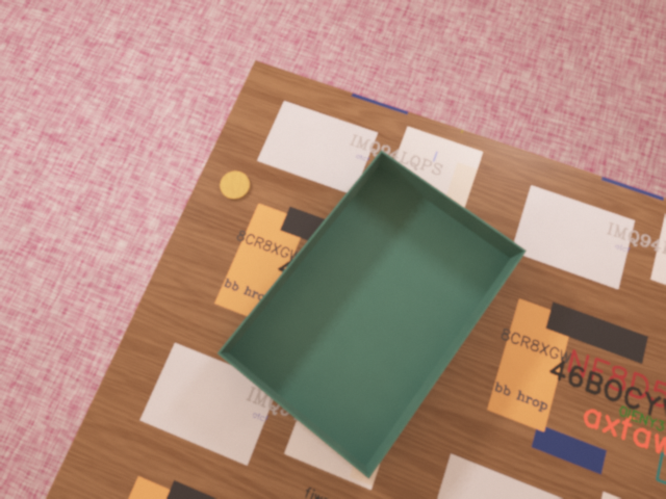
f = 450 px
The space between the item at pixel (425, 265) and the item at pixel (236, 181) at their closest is 3 inches.
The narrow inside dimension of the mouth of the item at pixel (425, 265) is 5 inches.
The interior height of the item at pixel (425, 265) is 1 inch.
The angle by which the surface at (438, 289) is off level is 0 degrees.
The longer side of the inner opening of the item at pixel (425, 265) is 8 inches.
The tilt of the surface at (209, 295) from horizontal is 0 degrees.
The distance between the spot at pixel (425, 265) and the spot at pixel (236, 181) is 7 inches.
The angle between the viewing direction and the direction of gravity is 13 degrees.
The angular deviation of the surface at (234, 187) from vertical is 90 degrees.
